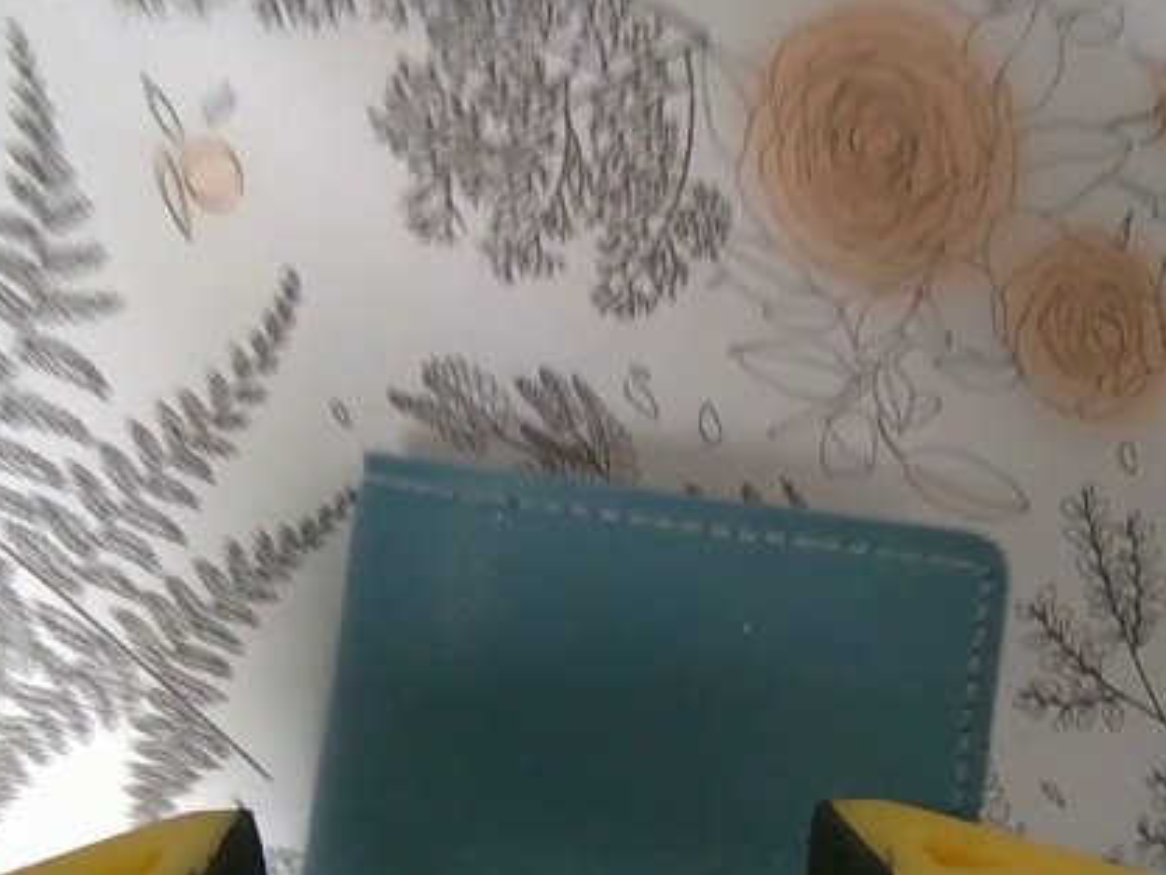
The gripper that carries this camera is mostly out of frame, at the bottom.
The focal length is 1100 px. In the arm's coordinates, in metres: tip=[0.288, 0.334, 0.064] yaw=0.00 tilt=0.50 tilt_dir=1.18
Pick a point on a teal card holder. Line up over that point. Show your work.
Teal card holder: pixel (647, 750)
Spot straight below the gripper: (489, 774)
Offset right in the picture ≈ 0.017 m
Offset up in the picture ≈ 0.003 m
Picture right, in the arm's axes = (cos(yaw), sin(yaw)) = (cos(0.00), sin(0.00)) = (1.000, 0.000)
Picture up, in the arm's axes = (-sin(yaw), cos(yaw)) = (0.000, 1.000)
Move = offset right × picture right + offset up × picture up = 0.017 × (1.000, 0.000) + 0.003 × (0.000, 1.000) = (0.017, 0.003) m
Goal = tip + move = (0.288, 0.334) + (0.017, 0.003) = (0.305, 0.337) m
Distance to move = √(0.017² + 0.003²) = 0.017 m
Lined up before moving (within 0.02 m)? 0.017 < 0.02, so yes
